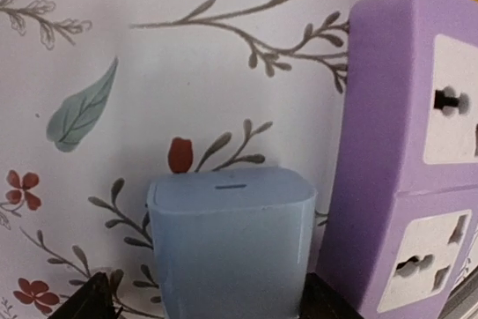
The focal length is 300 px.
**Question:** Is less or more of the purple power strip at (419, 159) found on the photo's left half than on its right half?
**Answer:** Less.

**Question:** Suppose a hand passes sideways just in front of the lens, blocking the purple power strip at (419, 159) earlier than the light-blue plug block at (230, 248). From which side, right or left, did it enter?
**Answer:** Right.

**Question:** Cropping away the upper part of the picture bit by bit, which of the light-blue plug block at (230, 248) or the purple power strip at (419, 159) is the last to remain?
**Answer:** The light-blue plug block.

